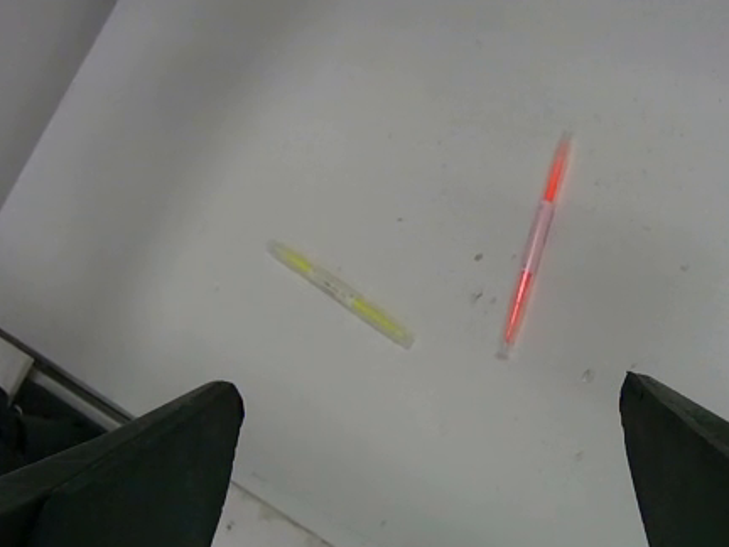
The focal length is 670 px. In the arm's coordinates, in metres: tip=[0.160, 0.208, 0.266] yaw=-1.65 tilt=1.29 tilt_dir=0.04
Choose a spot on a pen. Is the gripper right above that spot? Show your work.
Pen: at (540, 227)
Spot straight below the gripper: (625, 499)
Gap right in the image ≈ -0.033 m
Gap up in the image ≈ 0.169 m
Image right, in the arm's axes = (cos(yaw), sin(yaw)) = (cos(-1.65), sin(-1.65)) = (-0.079, -0.997)
Image up, in the arm's axes = (-sin(yaw), cos(yaw)) = (0.997, -0.079)
Move = gap right · image right + gap up · image up = -0.033 · (-0.079, -0.997) + 0.169 · (0.997, -0.079) = (0.171, 0.020) m
Target = tip + move = (0.160, 0.208) + (0.171, 0.020) = (0.331, 0.228) m
Distance to move = √(0.171² + 0.020²) = 0.172 m
Lined up (within 0.02 m)? 0.172 ≥ 0.02, so no
